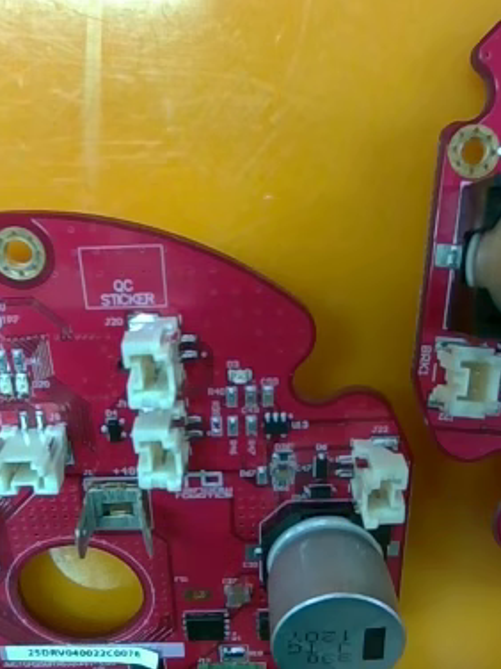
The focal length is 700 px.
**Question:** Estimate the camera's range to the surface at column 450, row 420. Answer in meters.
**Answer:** It's about 0.09 m away.

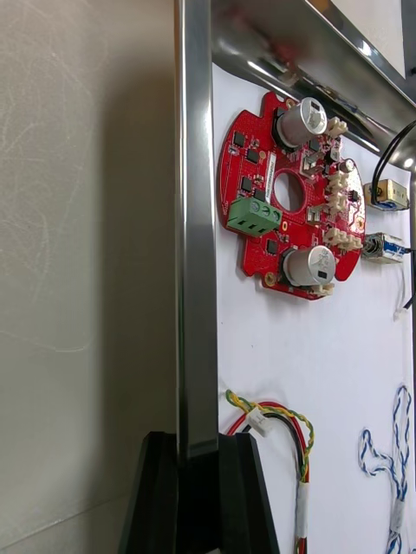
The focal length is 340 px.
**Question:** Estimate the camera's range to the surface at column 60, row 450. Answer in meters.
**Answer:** It's about 0.11 m away.

